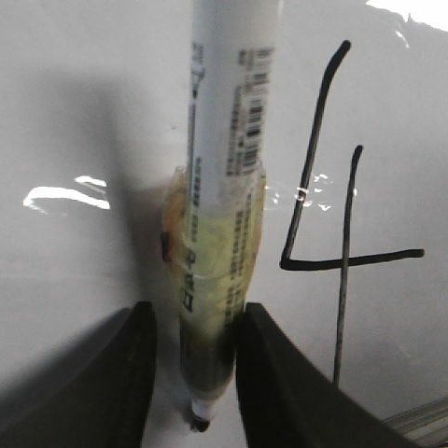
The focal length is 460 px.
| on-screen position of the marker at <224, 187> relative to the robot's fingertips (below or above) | above |
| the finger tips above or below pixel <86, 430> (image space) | above |
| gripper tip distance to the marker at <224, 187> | 0.05 metres |
